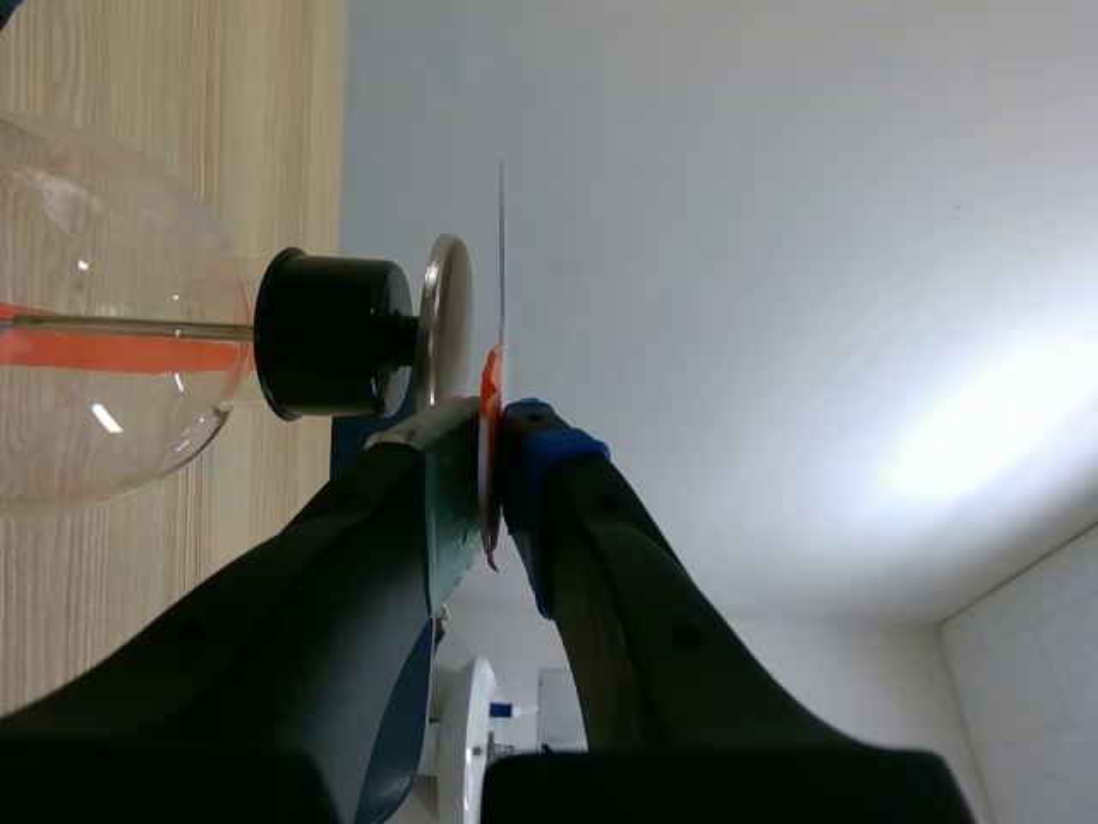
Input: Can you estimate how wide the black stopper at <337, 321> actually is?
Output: roughly 33 millimeters
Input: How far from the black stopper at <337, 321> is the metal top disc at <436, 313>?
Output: roughly 21 millimeters
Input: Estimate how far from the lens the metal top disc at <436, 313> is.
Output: roughly 137 millimeters
